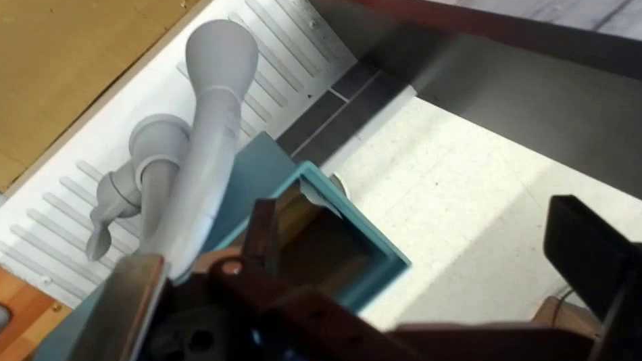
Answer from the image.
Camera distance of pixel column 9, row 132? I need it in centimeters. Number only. 45.2
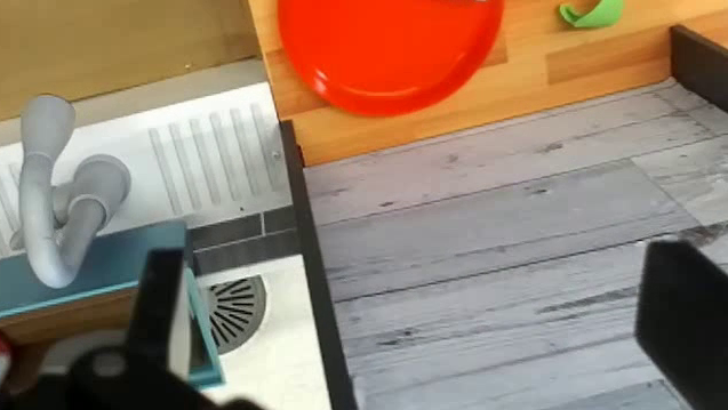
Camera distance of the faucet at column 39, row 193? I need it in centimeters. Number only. 49.2
